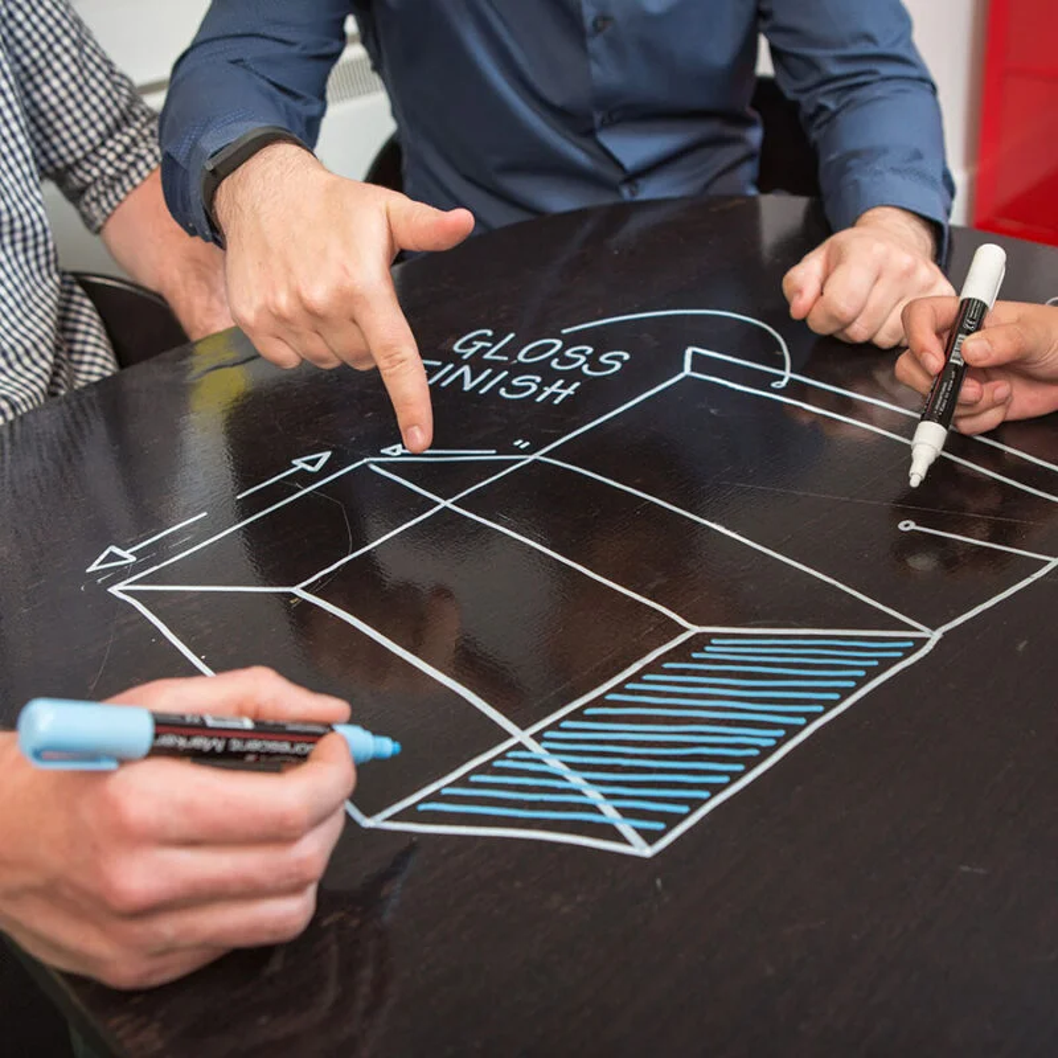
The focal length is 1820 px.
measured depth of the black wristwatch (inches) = 41.9
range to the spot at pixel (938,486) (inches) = 33.7
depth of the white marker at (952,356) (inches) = 35.3
